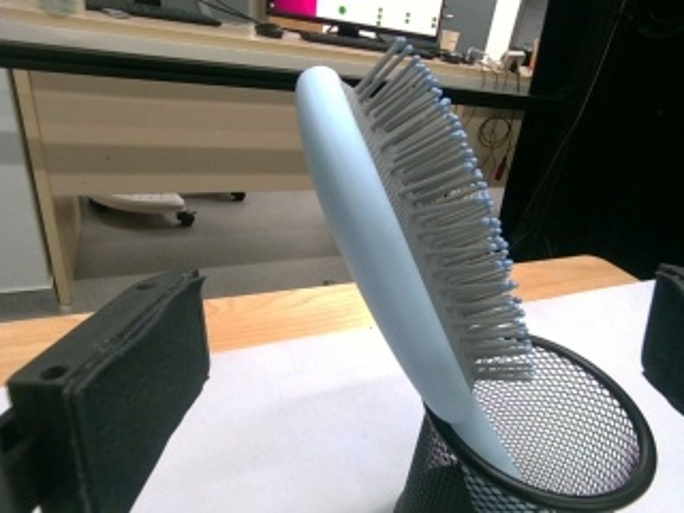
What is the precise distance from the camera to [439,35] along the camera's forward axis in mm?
1651

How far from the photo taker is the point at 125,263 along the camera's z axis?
5.067 feet

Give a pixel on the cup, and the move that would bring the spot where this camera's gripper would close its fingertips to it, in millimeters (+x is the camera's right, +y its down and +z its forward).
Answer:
(552,449), offset (79, 82, 93)

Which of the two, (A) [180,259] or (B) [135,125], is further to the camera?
(A) [180,259]

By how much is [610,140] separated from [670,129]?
15.1 centimetres

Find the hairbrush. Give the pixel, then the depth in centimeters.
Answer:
[394, 225], 10.7 centimeters

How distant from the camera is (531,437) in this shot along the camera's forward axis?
0.211 meters

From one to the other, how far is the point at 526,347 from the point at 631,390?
0.276m

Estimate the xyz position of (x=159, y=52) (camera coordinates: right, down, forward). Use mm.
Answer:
(-416, -468, 1092)

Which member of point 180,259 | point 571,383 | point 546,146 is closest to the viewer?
point 571,383

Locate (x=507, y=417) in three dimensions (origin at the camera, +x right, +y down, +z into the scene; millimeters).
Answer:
(79, 77, 214)

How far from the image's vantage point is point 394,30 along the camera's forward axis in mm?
1600

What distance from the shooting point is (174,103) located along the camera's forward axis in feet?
3.940

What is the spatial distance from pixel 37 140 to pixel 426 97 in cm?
127.7

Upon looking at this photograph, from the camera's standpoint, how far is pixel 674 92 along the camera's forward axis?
3.911ft

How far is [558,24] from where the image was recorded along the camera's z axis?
1.176 meters

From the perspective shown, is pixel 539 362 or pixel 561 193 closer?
pixel 539 362

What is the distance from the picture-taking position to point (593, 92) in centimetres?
120.5

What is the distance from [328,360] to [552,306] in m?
0.237
